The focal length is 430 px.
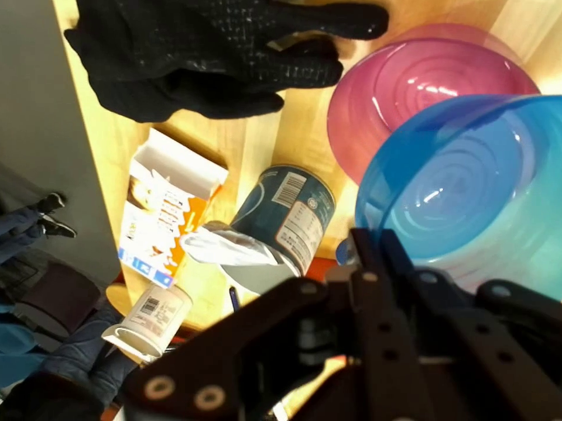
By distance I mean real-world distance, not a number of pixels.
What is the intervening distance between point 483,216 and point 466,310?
11.4 cm

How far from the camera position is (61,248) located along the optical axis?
3690 mm

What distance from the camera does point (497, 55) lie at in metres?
0.22

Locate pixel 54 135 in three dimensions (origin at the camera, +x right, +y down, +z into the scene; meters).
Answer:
(-1.250, -0.417, 2.433)

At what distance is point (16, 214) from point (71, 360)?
4.305 feet

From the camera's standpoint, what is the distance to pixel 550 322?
10.3 centimetres

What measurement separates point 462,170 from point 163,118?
25.4 centimetres

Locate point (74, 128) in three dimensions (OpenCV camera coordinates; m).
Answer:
(-1.090, -0.435, 2.315)

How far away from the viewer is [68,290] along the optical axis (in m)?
4.12

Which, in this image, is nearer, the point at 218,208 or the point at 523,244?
the point at 523,244

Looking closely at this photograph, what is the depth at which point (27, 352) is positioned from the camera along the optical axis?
15.962ft

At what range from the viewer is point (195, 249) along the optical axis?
1.030ft

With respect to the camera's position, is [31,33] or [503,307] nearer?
[503,307]

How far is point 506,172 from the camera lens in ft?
0.62

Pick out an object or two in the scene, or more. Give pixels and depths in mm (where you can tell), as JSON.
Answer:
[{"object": "purple-pink bowl", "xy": [373, 116]}, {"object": "translucent blue bowl", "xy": [461, 181], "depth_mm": 191}, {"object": "dark can", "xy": [292, 210], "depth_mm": 335}, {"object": "orange-and-white box", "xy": [156, 216], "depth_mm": 463}]

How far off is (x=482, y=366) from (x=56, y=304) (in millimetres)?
4566

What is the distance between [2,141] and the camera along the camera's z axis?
272.4cm

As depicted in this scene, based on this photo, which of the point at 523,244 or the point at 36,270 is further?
the point at 36,270
